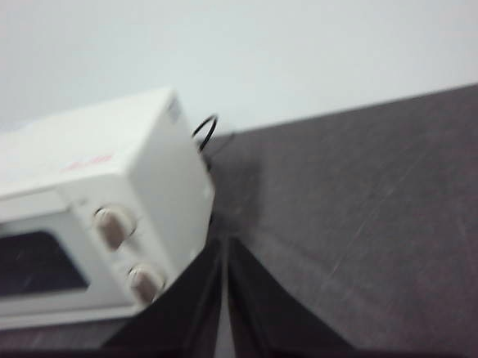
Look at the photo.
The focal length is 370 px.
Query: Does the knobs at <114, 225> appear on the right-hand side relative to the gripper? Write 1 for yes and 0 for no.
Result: 0
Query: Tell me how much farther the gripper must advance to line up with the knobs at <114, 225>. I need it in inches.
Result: 6.7 in
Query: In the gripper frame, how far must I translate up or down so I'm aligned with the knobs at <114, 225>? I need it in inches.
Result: 3.7 in down
